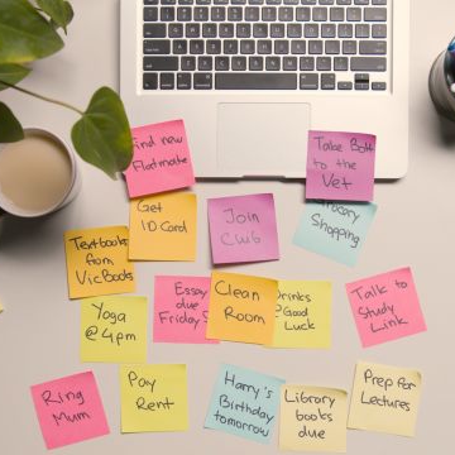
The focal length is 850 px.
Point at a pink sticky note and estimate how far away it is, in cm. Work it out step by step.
Pixel: (386, 307)
Opposite edges: (355, 324), (416, 291)
Apparent span = √((416 − 355)² + (324 − 291)²) = 69 px
True span ≈ 7.6 cm
Distance from the camera = focal length × true span / apparent span = 850 × 7.6 / 69 = 93.6 cm
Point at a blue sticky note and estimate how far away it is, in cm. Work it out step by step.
Pixel: (244, 403)
Opposite edges: (220, 368), (269, 437)
Apparent span = √((269 − 220)² + (437 − 368)²) = 85 px
True span ≈ 9.4 cm
Distance from the camera = focal length × true span / apparent span = 850 × 9.4 / 85 = 94.0 cm
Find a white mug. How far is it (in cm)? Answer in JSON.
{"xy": [29, 177], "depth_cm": 91.4}
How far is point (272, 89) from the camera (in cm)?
94.5
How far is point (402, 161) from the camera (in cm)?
94.6
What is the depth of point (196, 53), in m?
0.947
